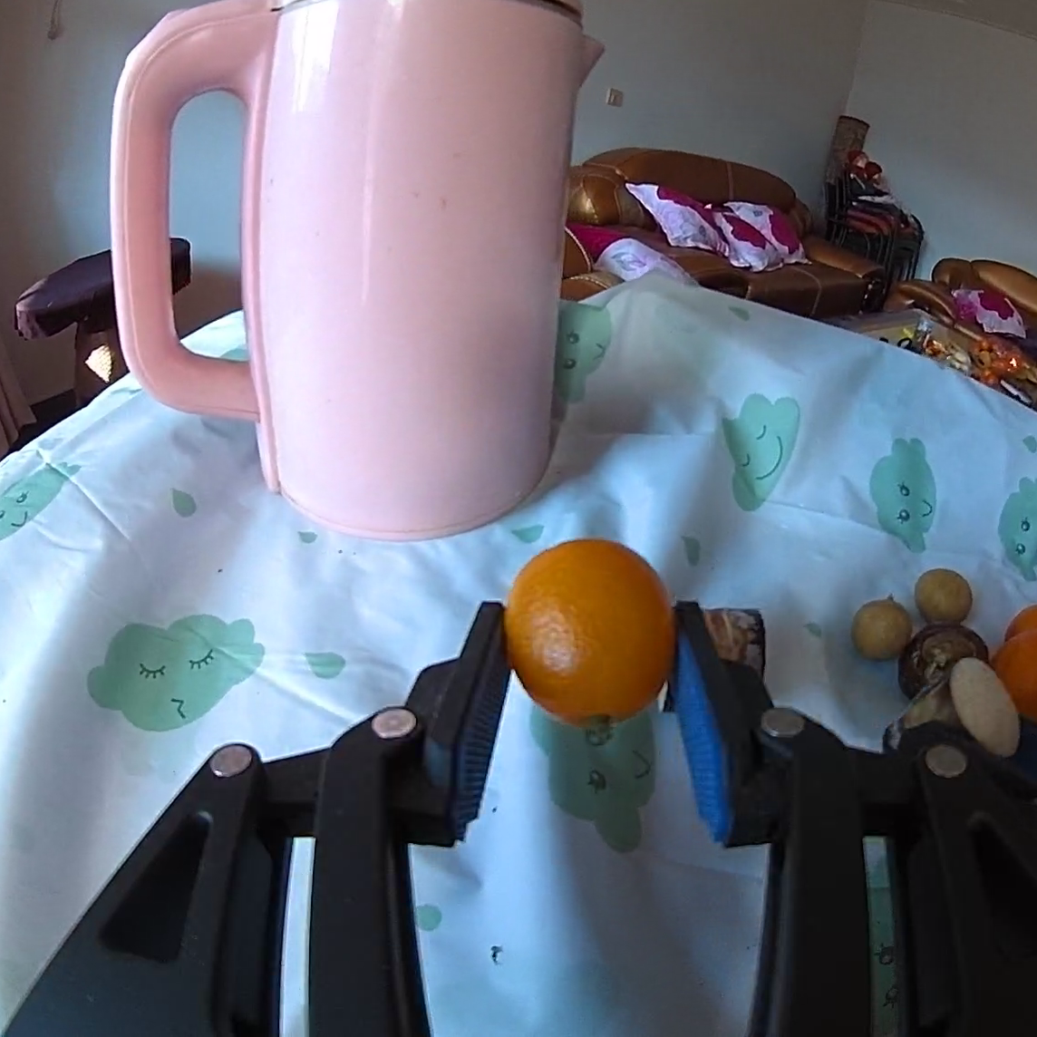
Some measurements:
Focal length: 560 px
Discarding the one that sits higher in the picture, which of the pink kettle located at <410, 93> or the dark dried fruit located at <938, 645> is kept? the dark dried fruit
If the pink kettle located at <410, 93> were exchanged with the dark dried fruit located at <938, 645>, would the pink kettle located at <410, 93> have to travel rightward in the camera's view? yes
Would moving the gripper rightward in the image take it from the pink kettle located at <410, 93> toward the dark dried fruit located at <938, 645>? yes
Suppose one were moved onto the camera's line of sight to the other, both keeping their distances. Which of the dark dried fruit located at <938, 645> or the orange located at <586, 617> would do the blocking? the orange
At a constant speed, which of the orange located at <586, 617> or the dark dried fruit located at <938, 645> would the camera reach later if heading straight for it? the dark dried fruit
